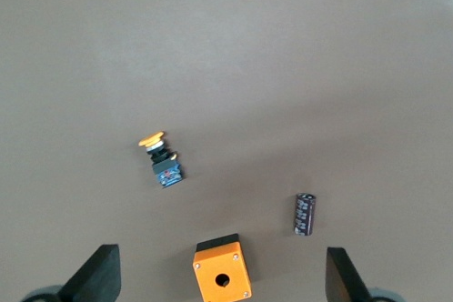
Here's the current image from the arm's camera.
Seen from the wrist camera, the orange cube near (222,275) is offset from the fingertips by 27 mm to the left.
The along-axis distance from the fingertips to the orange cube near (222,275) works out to 350 mm.
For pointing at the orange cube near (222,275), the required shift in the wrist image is down.
